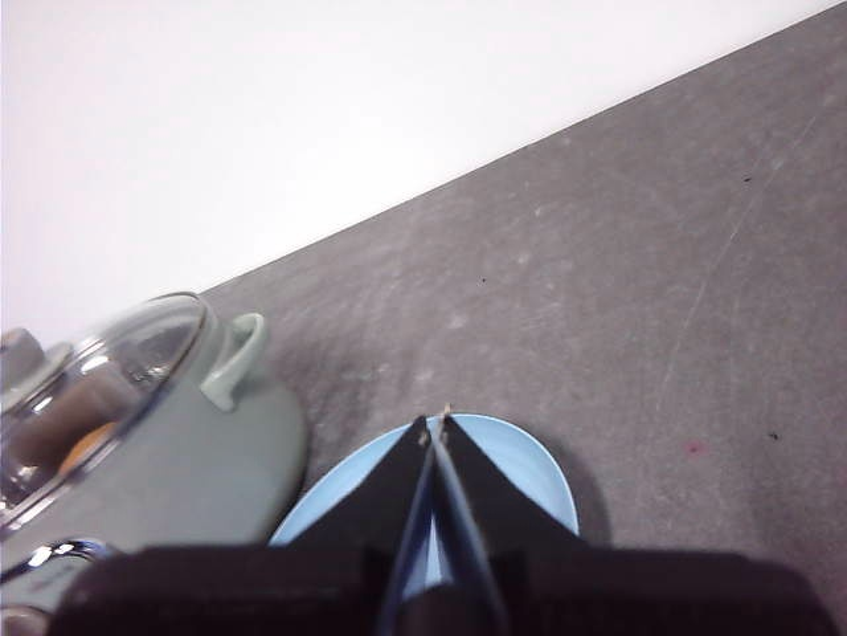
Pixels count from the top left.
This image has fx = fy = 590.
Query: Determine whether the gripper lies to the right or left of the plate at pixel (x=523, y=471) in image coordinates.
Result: left
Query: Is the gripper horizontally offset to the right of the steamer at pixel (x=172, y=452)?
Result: Yes
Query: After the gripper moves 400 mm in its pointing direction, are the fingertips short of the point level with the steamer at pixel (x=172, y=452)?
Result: No
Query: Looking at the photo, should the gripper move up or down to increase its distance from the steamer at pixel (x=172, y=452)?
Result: up
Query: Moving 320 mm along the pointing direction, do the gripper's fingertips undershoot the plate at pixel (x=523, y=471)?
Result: No
